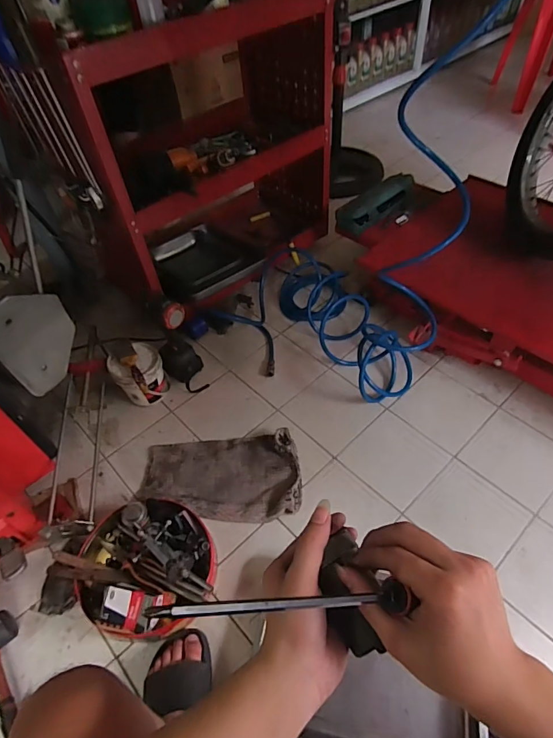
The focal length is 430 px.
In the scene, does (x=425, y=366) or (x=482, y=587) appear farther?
(x=425, y=366)

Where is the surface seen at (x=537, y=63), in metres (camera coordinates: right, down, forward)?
(1.170, -1.358, 1.982)

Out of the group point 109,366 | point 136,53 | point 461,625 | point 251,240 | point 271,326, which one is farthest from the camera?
point 251,240

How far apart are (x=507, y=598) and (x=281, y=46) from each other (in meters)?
1.470

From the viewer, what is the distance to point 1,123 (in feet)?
3.606

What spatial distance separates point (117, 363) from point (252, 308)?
1.552ft

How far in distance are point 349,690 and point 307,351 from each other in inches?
31.64

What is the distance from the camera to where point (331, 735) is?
661 millimetres

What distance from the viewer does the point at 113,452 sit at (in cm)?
106.5

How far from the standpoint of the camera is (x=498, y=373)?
3.662 ft

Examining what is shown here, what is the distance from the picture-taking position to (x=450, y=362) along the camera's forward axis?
1.159 meters

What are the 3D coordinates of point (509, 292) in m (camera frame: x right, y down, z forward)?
(0.558, -0.179, 1.022)

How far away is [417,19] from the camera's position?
229.1 cm

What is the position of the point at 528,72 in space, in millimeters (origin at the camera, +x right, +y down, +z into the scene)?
(1152, -1340, 2019)

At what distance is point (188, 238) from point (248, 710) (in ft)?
4.530

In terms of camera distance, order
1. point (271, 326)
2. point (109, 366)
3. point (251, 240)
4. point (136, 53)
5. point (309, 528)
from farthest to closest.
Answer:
point (251, 240), point (271, 326), point (109, 366), point (136, 53), point (309, 528)

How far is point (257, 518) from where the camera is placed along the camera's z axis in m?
0.902

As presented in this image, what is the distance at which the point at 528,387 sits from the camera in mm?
1077

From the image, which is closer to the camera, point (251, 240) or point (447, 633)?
point (447, 633)

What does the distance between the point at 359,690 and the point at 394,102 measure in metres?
2.527

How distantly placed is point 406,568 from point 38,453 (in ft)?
2.855

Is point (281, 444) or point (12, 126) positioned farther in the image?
point (12, 126)

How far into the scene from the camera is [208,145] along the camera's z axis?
51.34 inches
